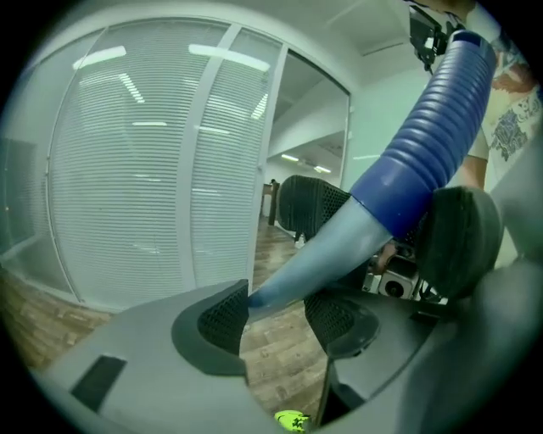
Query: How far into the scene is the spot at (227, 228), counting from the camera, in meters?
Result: 0.829 m
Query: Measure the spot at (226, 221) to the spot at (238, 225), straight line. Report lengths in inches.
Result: 3.4 in
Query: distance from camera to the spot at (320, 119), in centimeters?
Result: 209.3 cm
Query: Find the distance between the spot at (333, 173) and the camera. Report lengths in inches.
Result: 170.7 in
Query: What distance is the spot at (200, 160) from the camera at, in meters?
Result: 0.656 m
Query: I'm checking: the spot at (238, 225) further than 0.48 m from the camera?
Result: yes
